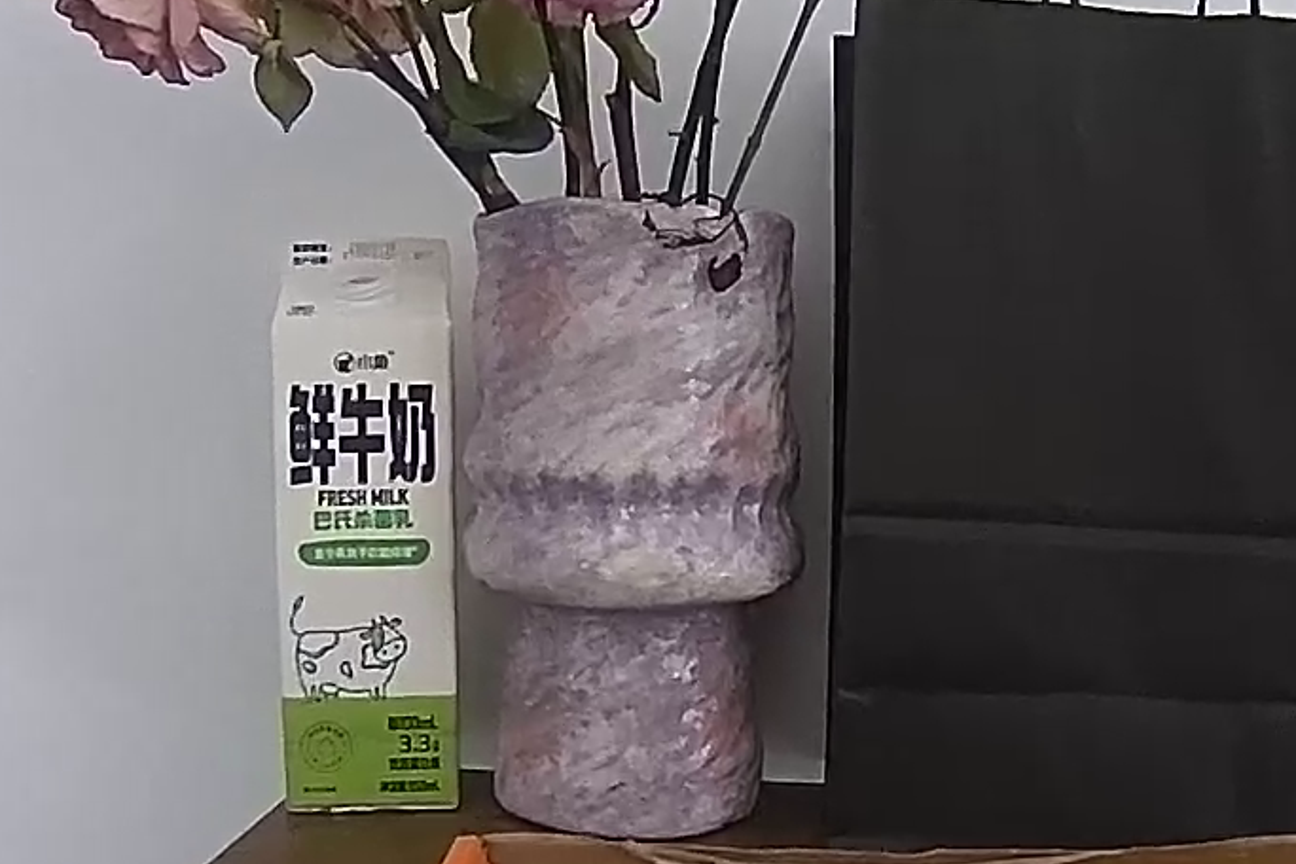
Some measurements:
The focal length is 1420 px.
> If air were blown at the milk carton near (368, 523) from the photo's middle outward, which way would the milk carton near (368, 523) be pushed, left or right?
left
> Which side, right or left, should the arm veer to avoid clipping the milk carton near (368, 523)?
right
